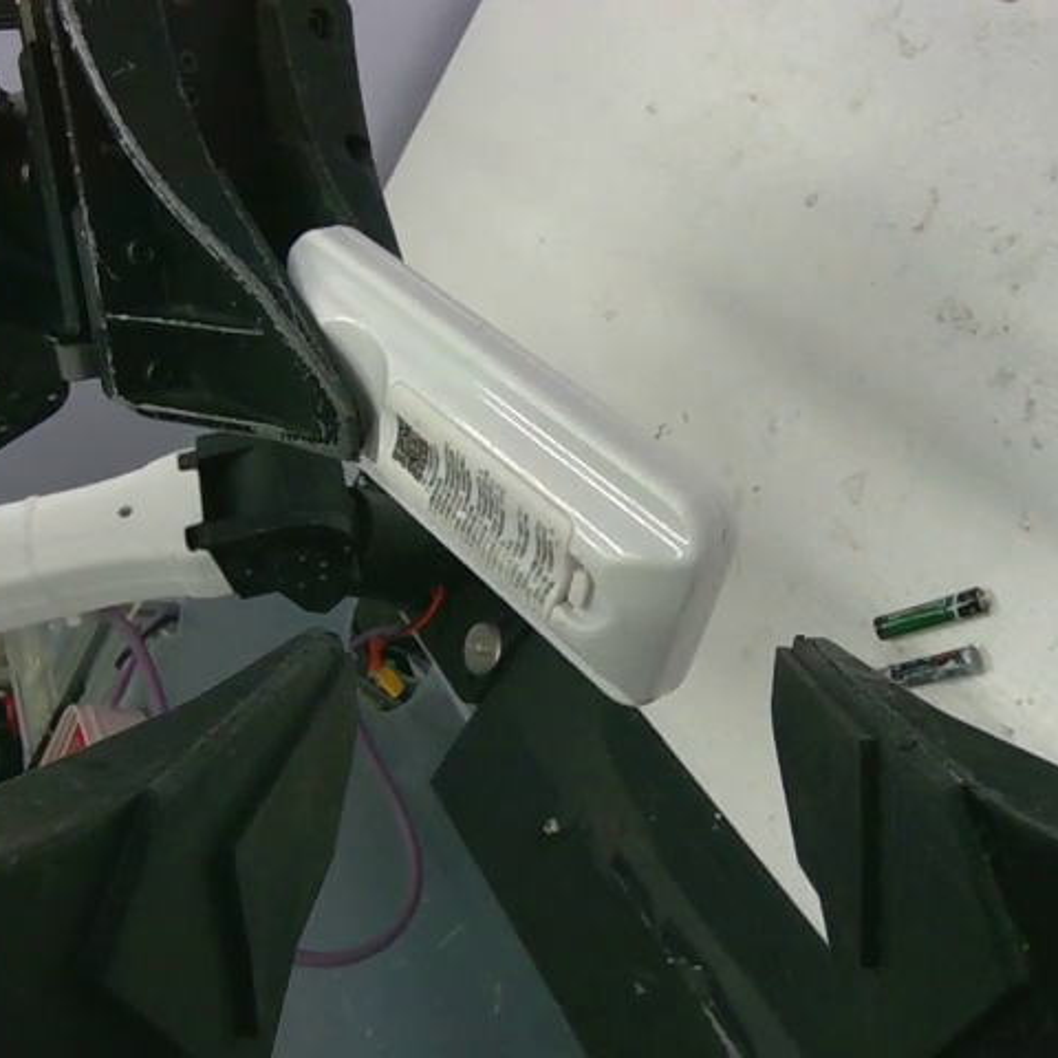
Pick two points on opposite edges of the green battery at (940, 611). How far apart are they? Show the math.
Physical size ≈ 4.5 cm
Edges: (874, 629), (988, 598)
Size in the image = √((988 − 874)² + (629 − 598)²) = 118 px
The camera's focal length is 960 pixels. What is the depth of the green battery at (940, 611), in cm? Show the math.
Distance = focal length × physical size / size in the image = 960 × 4.5 / 118 = 36.6 cm
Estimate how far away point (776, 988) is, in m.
0.386
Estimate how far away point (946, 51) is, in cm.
41.2
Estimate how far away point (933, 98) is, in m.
0.412
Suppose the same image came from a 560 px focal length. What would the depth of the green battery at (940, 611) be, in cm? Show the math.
Distance = focal length × physical size / size in the image = 560 × 4.5 / 118 = 21.4 cm
